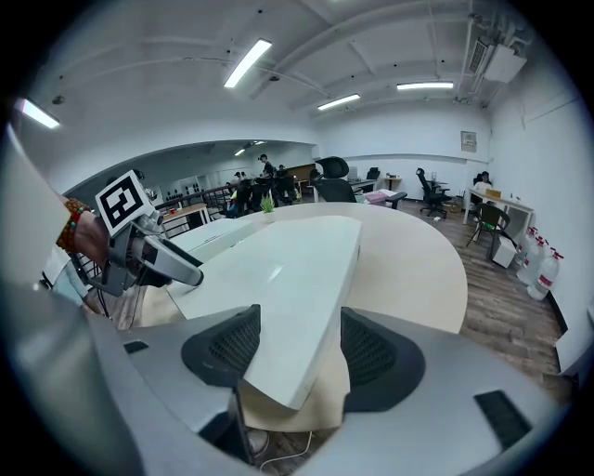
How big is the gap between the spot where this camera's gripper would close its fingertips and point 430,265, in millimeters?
307

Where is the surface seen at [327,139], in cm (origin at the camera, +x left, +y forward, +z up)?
(-104.7, 467.5, 380.5)

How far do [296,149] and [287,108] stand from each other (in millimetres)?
1919

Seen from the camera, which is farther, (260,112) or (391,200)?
(260,112)

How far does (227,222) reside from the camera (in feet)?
1.563

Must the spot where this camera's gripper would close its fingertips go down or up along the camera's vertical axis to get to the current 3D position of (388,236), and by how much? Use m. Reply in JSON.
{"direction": "up", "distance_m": 0.061}

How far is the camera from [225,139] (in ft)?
9.287

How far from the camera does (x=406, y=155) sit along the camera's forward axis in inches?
125.20

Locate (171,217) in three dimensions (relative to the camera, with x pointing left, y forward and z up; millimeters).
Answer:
(2118, 1824, 367)

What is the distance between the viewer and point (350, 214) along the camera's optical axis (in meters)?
0.607

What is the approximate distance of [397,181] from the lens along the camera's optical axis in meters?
3.707

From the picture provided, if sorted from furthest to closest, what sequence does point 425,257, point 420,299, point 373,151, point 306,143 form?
point 306,143
point 373,151
point 425,257
point 420,299

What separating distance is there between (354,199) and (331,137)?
5123 millimetres

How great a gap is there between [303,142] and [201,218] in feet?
13.462

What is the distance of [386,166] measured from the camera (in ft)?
12.340

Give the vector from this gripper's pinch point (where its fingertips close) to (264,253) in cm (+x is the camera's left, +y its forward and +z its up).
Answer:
(3.6, 6.5, 3.6)

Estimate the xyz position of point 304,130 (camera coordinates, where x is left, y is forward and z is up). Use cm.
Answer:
(-18.2, 429.1, 388.7)

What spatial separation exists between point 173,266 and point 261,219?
58.5 cm

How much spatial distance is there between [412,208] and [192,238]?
166.58 inches

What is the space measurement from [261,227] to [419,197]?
487.2cm

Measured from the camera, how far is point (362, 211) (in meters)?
0.630

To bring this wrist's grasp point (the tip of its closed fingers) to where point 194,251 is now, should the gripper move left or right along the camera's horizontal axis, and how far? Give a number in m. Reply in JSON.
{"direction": "left", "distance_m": 0.253}

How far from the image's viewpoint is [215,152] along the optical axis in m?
4.751

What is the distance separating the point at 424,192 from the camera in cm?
241.2

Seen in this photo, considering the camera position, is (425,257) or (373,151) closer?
(425,257)

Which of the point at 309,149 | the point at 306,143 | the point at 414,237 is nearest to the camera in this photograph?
the point at 414,237

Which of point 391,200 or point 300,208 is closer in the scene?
point 300,208
